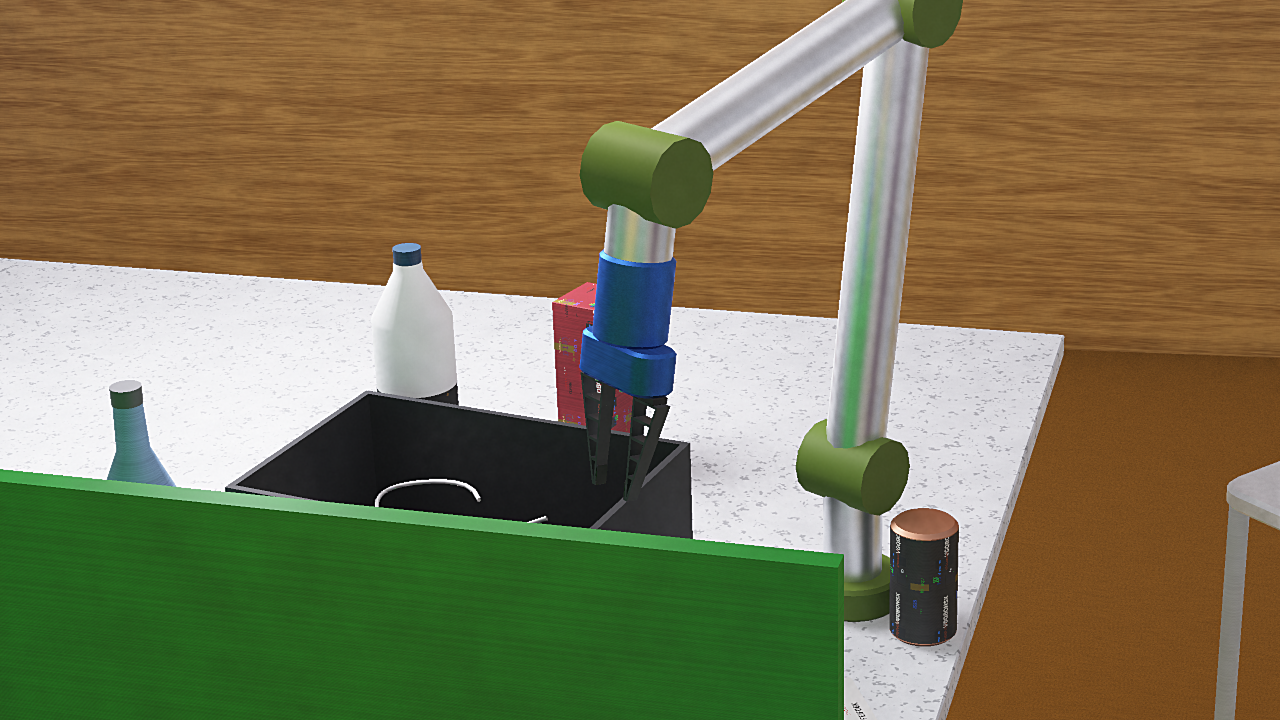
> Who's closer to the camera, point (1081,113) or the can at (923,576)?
The can at (923,576)
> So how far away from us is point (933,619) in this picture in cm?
Roughly 221 cm
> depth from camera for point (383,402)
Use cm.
Roughly 242 cm
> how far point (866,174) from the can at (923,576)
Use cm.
Roughly 39 cm
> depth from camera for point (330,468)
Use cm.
Roughly 237 cm
